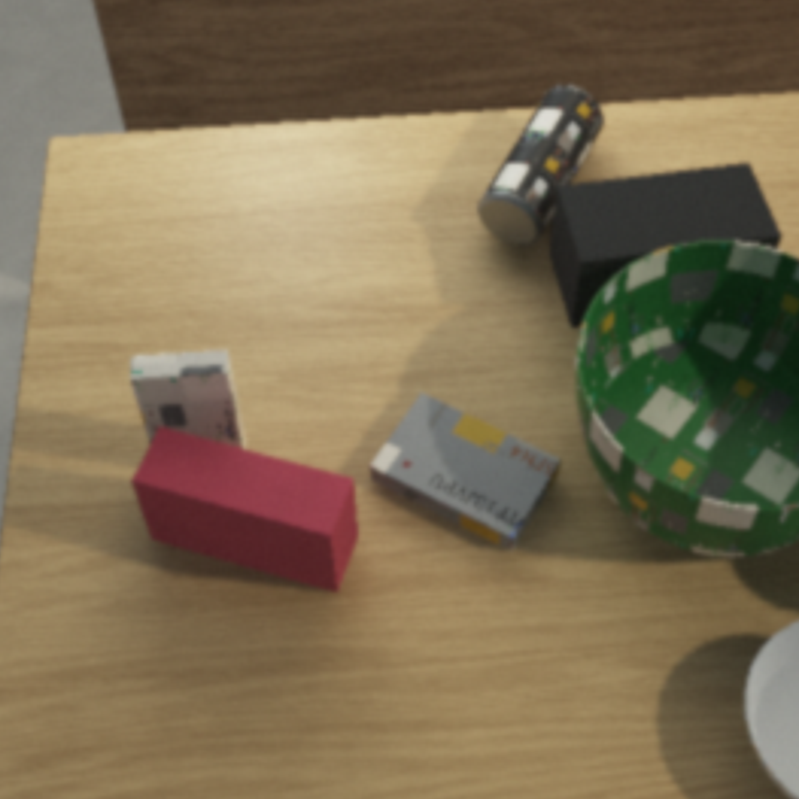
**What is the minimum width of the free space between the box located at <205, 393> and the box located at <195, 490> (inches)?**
0.5

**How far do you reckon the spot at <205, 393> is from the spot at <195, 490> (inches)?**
2.5

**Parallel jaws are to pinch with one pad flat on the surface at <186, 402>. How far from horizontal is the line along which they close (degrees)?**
0

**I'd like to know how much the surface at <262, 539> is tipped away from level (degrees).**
90

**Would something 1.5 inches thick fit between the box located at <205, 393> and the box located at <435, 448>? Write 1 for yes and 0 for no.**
1

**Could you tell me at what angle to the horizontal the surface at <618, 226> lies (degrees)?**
0

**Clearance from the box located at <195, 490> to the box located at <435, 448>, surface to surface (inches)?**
1.6

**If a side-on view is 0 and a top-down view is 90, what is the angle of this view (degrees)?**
56

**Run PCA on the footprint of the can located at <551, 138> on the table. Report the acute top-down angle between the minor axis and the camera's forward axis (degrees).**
64

